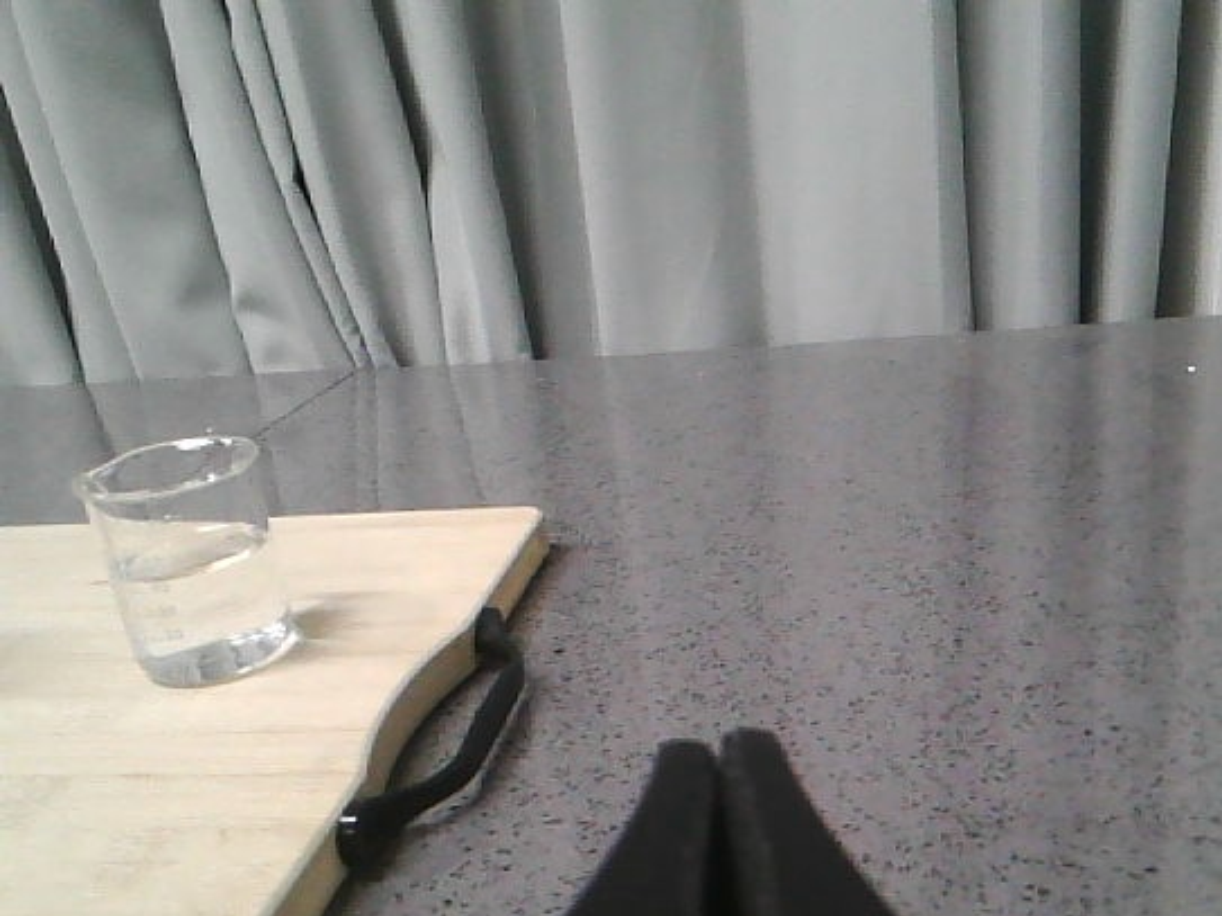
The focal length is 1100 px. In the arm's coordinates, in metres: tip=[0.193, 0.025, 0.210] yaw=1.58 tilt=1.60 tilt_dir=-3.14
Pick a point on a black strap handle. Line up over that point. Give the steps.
Black strap handle: at (439, 759)
Where the gripper would land: below the image
Offset right in the image ≈ -0.088 m
Offset up in the image ≈ 0.163 m
Image right, in the arm's axes = (cos(yaw), sin(yaw)) = (cos(1.58), sin(1.58)) = (-0.009, 1.000)
Image up, in the arm's axes = (-sin(yaw), cos(yaw)) = (-1.000, -0.009)
Move = offset right * image right + offset up * image up = -0.088 * (-0.009, 1.000) + 0.163 * (-1.000, -0.009) = (-0.162, -0.089) m
Target = tip + move = (0.193, 0.025) + (-0.162, -0.089) = (0.031, -0.064) m
Length of the move = sqrt((-0.162)^2 + (-0.089)^2) = 0.185 m
Lined up to begin with (within 0.02 m)? 0.185 >= 0.02, so no
